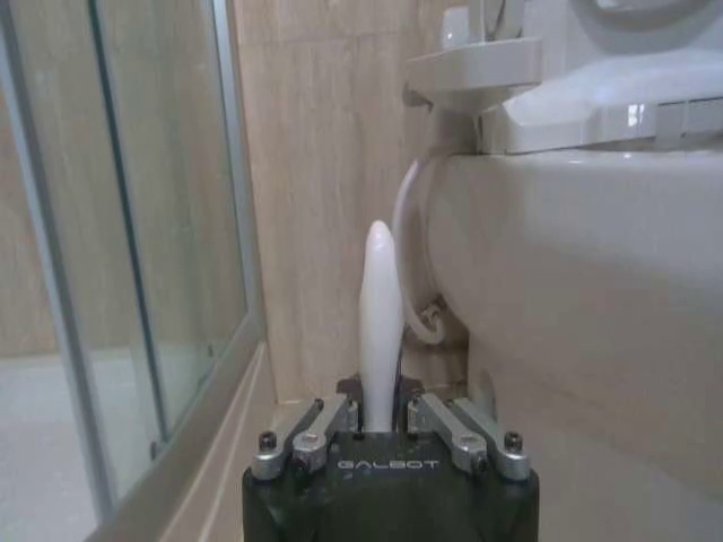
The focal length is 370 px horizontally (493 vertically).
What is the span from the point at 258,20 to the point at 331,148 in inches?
8.33

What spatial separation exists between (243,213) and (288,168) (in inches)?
4.19

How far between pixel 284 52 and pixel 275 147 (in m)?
0.129

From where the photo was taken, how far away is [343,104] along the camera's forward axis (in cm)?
68.7

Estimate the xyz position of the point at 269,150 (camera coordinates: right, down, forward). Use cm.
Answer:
(-17.7, -17.8, 68.7)

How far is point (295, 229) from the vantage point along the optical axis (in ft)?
2.356

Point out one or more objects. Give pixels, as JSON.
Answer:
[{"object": "toilet brush", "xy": [379, 322]}]

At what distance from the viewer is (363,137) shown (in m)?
0.701

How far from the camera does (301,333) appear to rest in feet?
2.478

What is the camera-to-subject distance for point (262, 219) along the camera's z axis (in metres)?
0.702

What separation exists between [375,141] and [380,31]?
0.149 metres

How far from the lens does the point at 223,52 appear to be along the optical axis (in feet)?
2.079

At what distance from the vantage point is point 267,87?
2.207 feet

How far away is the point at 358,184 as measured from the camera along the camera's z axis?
715 millimetres

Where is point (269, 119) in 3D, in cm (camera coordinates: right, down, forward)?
(-17.6, -22.0, 68.0)
